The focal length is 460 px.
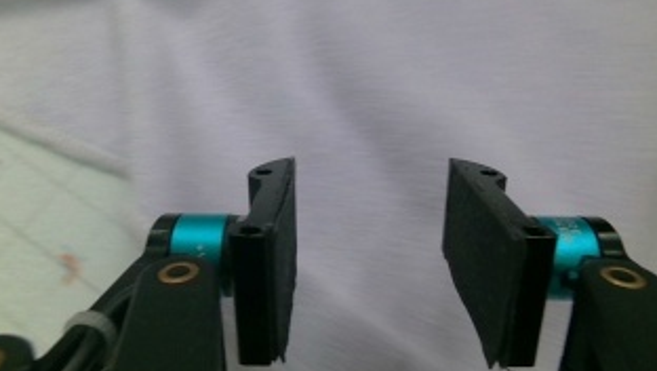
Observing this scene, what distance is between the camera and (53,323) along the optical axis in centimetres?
13.6

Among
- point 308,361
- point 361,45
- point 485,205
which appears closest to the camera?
point 485,205

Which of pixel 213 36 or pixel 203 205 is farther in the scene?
pixel 213 36

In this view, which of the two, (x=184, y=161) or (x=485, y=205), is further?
(x=184, y=161)

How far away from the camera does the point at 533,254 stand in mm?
70

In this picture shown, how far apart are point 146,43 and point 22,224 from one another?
0.084 metres

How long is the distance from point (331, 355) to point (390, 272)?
1.15 inches

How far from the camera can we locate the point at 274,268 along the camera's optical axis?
2.91 inches

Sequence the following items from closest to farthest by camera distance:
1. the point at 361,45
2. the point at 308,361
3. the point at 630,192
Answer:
the point at 308,361
the point at 630,192
the point at 361,45

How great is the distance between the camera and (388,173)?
0.153 metres

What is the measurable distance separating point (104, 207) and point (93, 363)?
0.346 feet

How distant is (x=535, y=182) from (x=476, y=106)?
1.34 inches

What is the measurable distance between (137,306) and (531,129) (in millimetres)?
143

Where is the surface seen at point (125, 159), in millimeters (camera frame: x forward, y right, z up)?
(161, -72, 9)

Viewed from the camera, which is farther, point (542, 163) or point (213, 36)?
point (213, 36)

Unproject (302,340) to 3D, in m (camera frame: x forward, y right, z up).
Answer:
(0.130, -0.007, -0.044)

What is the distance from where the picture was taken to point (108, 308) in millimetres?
66

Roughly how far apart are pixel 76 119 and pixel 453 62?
0.145 m

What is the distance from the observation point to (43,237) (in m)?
0.149

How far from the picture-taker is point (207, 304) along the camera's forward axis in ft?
0.207

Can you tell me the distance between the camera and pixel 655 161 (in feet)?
0.508

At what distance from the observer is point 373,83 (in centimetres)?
17.1

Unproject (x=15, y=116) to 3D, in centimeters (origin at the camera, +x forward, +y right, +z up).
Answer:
(17.1, -11.9, 2.6)
